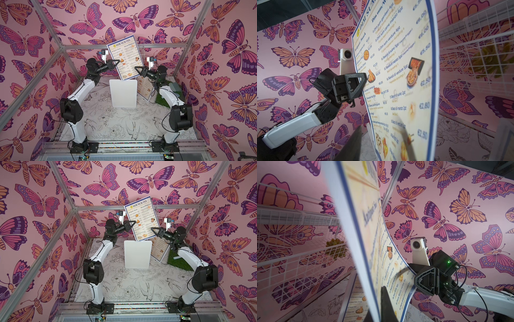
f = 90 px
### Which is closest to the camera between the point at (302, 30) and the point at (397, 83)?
The point at (397, 83)

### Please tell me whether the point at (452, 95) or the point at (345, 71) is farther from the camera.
The point at (452, 95)

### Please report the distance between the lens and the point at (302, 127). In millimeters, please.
About 295 mm

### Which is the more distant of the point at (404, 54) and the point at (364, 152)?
The point at (364, 152)

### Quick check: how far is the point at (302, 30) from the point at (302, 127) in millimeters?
About 649 mm

